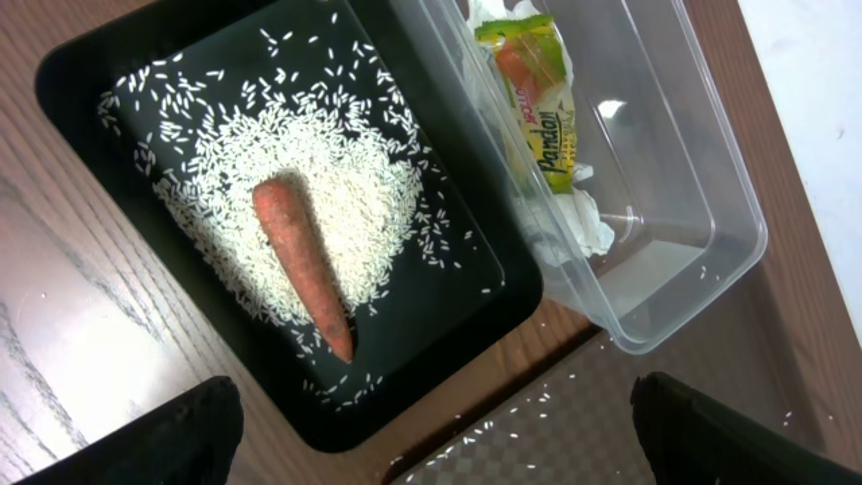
Q: How far ahead, along the approach direction, is the yellow-green wrapper at (540, 115) from the gripper fingers?
A: The forward offset of the yellow-green wrapper at (540, 115) from the gripper's fingertips along the gripper's axis is 8.9 inches.
Q: The orange-brown stick at (303, 263): nearer than 4 inches to the end effector's fingertips? Answer yes or no.
A: no
Q: Is the gripper more to the left than the yellow-green wrapper at (540, 115) is? Answer yes or no.
A: yes
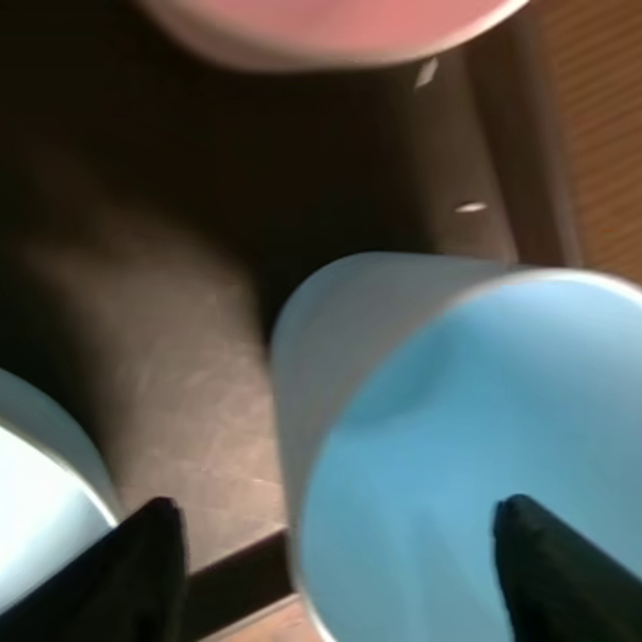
Q: How far ahead, along the approach direction, is the light blue cup at (509, 428) from the gripper fingers?
A: The forward offset of the light blue cup at (509, 428) from the gripper's fingertips along the gripper's axis is 1.5 inches.
Q: Is the gripper more to the left than the light blue cup at (509, 428) is? Answer yes or no.
A: yes
